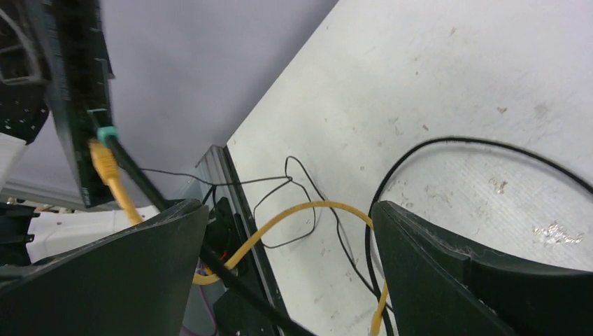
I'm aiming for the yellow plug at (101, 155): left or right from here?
left
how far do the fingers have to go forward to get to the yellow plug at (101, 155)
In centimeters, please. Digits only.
4.2
